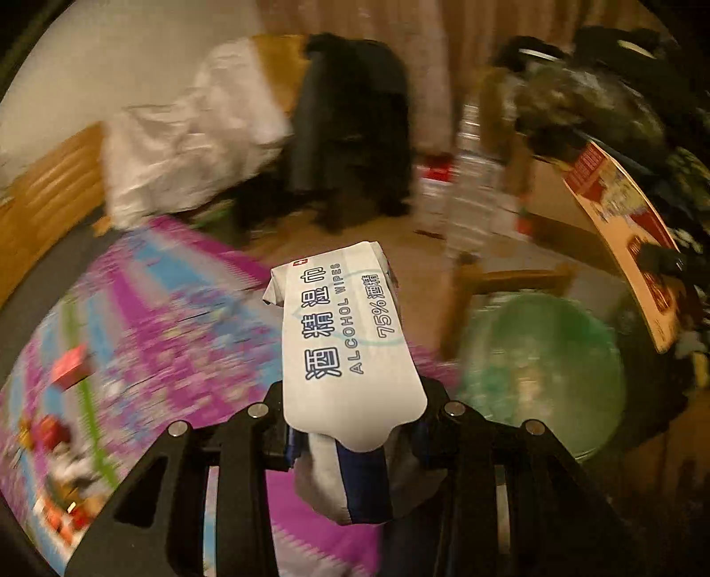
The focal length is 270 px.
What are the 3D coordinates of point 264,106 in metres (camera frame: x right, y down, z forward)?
(-0.455, -0.921, 1.048)

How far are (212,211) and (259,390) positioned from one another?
108.5cm

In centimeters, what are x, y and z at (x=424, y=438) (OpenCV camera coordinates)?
(2.0, 4.2, 7.0)

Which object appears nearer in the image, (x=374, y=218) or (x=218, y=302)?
(x=218, y=302)

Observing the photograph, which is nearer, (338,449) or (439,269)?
(338,449)

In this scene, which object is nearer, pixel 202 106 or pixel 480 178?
pixel 480 178

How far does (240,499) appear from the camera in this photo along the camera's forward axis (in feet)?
0.140

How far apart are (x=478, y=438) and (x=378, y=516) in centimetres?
4.2

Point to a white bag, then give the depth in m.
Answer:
(186, 142), 0.951 m

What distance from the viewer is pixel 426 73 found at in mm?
841

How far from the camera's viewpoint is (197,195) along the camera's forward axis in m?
0.985

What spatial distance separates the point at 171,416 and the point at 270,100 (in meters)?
1.364

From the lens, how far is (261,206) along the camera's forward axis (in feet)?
4.507

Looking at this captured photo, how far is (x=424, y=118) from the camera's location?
0.972 meters

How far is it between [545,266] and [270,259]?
1194mm

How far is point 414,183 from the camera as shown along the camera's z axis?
129.3 cm

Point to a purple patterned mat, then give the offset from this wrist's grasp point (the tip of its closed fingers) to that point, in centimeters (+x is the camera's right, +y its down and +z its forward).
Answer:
(177, 337), offset (-27.5, 3.1, 21.7)

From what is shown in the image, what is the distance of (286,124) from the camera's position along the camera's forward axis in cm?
106.5

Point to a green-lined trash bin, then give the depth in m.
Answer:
[546,368], 0.355 m

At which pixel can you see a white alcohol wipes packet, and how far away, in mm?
(344, 328), 92 mm

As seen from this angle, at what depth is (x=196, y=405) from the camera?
0.272 meters
